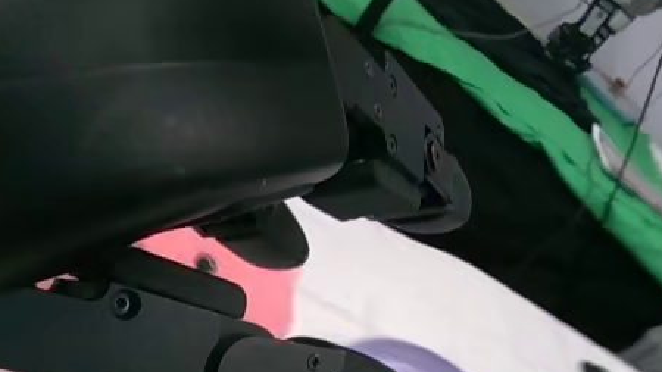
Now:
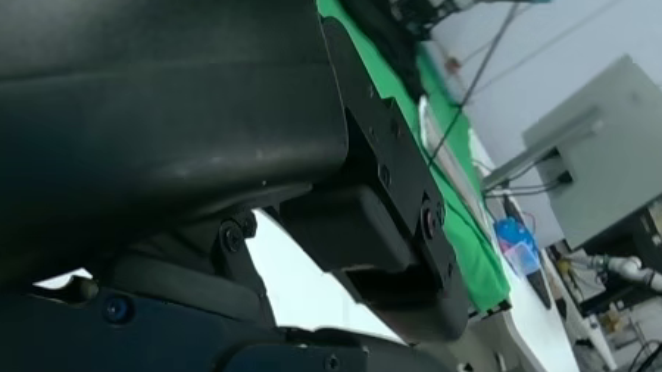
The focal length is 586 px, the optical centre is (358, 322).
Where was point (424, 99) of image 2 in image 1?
[596, 126]
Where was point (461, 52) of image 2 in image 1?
[625, 71]
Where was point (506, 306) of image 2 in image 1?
out of view
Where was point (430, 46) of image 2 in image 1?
[591, 74]
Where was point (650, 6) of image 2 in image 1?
out of view
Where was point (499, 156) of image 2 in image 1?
out of view
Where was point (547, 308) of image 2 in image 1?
out of view
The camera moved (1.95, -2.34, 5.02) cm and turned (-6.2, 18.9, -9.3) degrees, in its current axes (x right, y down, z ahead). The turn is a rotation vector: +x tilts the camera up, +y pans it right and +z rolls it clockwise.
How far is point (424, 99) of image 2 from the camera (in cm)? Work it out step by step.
Match in image 1: (596, 126)
Lens distortion: small
Without the rotation = (596, 126) rotated by (6.2, -18.9, 9.3) degrees = (428, 97)
Parallax in x = 428 - 424 = 4 px, too small to triangulate
Depth by eye ≈ 122.2 cm
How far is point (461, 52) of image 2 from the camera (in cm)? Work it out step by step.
Match in image 1: (625, 71)
Lens distortion: small
Without the rotation = (625, 71) rotated by (6.2, -18.9, 9.3) degrees = (462, 51)
Parallax in x = 462 - 461 = 1 px, too small to triangulate
Depth by eye ≈ 198.4 cm
